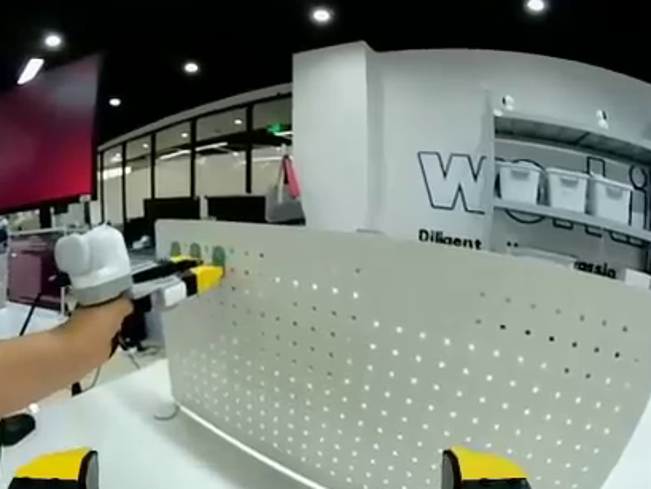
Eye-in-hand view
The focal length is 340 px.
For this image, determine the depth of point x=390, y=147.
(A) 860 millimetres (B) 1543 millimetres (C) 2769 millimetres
C
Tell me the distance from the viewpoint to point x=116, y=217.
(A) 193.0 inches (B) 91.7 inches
A
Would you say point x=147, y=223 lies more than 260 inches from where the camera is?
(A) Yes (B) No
B
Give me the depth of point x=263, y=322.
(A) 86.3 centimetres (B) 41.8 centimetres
B
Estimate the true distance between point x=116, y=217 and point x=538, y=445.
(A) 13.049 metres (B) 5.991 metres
B
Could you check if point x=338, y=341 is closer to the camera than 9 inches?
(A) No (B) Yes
A
